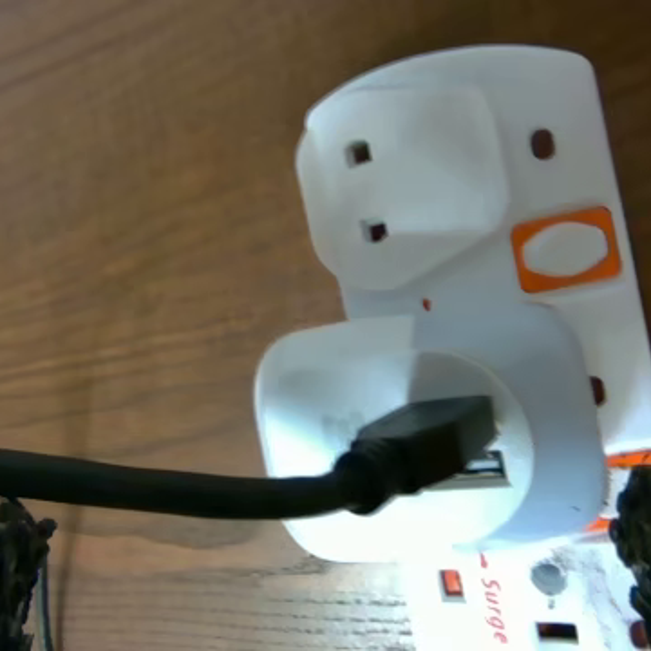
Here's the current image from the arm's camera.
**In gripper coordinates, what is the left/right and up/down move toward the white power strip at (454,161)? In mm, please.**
Right 34 mm; up 50 mm

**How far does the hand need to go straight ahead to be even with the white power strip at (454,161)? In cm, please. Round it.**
6 cm

